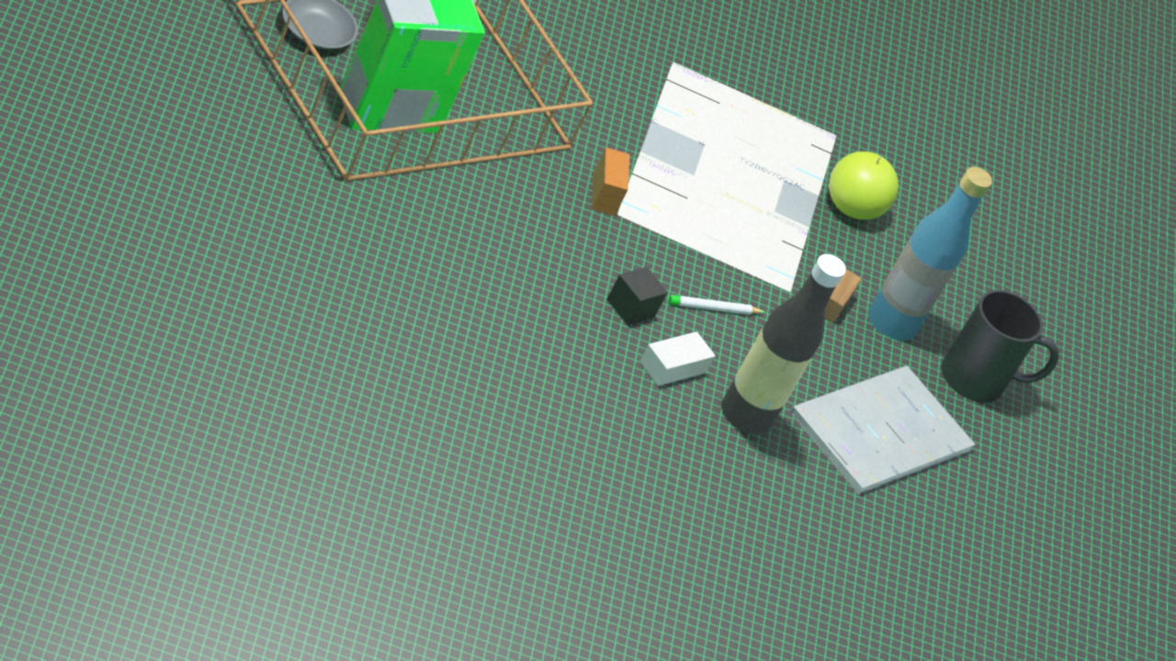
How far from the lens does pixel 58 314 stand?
11.417ft

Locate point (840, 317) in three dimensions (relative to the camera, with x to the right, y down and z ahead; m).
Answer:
(0.280, -0.015, 3.897)

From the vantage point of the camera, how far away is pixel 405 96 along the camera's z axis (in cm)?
381.0

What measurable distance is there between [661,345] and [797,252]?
0.977 feet

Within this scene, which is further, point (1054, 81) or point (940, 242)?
point (1054, 81)

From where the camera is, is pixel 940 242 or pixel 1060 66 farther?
pixel 1060 66

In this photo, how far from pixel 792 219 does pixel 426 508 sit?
708mm

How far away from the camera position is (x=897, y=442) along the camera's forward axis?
12.373 feet

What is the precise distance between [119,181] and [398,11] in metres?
0.353

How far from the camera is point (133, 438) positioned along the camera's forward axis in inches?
133.96

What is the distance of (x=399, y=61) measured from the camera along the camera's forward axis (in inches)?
148.22

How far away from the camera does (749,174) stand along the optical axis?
13.162 ft

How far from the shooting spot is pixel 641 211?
12.798 ft

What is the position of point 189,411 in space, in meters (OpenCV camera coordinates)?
(-0.391, 0.080, 3.453)

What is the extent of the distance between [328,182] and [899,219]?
0.705m

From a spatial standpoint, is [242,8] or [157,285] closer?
[157,285]

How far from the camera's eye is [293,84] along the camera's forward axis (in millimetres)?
3822
